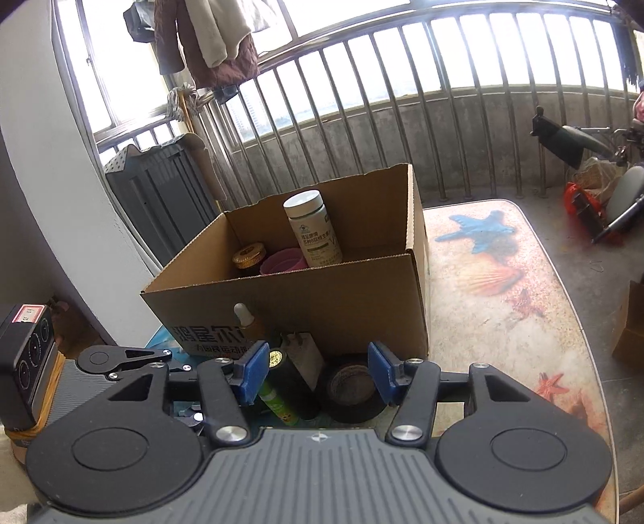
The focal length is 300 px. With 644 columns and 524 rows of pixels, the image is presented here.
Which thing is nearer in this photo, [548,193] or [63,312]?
[63,312]

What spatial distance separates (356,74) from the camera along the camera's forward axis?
1.328 meters

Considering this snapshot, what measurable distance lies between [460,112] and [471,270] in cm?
135.5

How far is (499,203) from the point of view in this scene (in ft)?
1.360

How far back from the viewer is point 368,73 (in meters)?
1.307

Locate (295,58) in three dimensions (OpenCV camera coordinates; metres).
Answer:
(-0.139, -1.204, 1.374)

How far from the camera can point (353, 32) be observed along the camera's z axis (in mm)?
1149

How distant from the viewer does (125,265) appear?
0.918m

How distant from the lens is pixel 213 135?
6.089ft

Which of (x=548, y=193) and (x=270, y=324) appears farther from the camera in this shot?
(x=548, y=193)

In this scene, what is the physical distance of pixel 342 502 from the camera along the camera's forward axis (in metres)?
0.040

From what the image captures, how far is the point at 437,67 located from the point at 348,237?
1318 millimetres

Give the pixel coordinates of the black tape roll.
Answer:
(352, 389)

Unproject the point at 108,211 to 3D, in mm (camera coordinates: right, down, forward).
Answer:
(-741, -218, 847)

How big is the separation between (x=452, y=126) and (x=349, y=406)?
1.542m

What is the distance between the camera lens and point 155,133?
156.7 centimetres

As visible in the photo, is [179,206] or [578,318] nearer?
[578,318]

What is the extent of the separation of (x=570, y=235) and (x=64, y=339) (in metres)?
2.006
